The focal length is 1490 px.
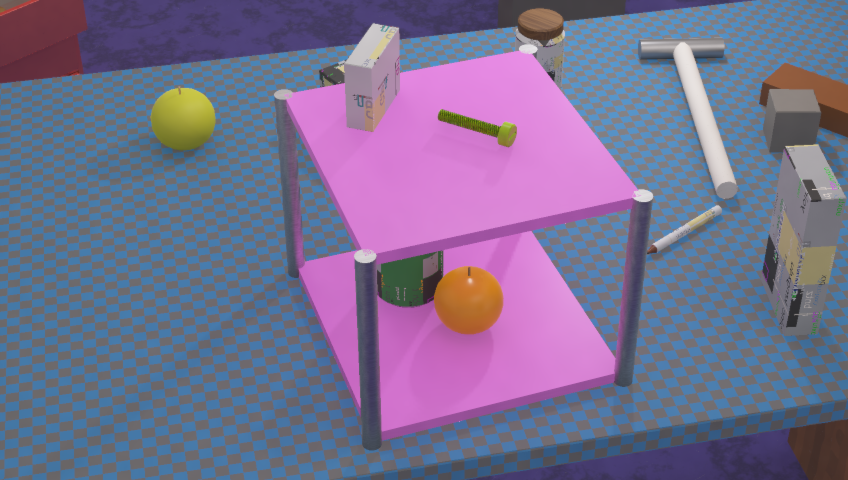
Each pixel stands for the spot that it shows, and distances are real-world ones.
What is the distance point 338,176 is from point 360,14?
2652mm

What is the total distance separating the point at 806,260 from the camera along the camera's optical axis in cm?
147.8

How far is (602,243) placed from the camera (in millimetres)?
1664

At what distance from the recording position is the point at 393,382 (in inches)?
57.91

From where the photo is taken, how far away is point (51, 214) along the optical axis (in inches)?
67.37

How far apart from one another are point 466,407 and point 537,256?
9.78 inches

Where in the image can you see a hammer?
(697, 99)

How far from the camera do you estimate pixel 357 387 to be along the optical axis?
1465mm

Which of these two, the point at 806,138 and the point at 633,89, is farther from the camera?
the point at 633,89

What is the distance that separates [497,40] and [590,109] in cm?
20.5

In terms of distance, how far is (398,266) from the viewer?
1.52 m

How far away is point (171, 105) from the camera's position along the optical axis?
69.61 inches

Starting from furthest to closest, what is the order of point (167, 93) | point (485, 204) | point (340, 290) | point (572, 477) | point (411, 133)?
point (572, 477), point (167, 93), point (340, 290), point (411, 133), point (485, 204)

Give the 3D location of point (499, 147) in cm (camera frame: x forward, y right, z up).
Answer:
(141.0, 7.2, 8.8)

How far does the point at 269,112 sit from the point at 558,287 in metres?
0.50

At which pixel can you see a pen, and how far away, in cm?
(684, 230), 166.7 cm

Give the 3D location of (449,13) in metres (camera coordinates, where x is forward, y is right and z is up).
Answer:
(3.970, 0.068, 0.605)

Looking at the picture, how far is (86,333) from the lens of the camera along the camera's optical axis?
1549 millimetres

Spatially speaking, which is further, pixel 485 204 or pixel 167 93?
pixel 167 93
